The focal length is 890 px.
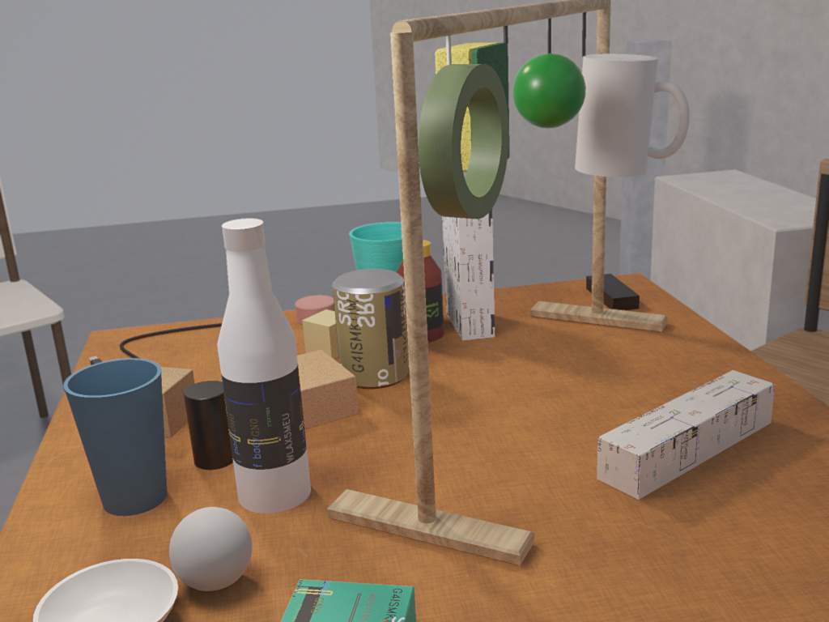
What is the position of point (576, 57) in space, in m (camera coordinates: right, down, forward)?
(0.871, -1.361, 4.760)

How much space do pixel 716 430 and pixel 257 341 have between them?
1.281 feet

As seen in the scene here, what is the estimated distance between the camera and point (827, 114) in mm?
3760

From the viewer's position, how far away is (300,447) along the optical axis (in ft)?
2.334

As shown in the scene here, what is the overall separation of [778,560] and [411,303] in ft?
1.033

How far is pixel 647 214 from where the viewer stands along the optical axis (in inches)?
141.93

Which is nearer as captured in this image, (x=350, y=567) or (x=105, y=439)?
(x=350, y=567)

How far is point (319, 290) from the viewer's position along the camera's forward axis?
3.927 m

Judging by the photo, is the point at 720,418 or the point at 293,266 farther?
the point at 293,266

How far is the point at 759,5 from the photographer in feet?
12.721

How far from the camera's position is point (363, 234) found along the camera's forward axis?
1.104m

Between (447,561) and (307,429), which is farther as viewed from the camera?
(307,429)

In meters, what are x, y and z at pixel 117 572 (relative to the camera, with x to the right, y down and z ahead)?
(-0.208, 0.183, 0.623)

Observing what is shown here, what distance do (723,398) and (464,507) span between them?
253mm

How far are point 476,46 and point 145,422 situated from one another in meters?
0.389

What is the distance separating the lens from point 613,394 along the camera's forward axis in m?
0.881

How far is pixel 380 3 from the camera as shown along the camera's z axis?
5983 mm
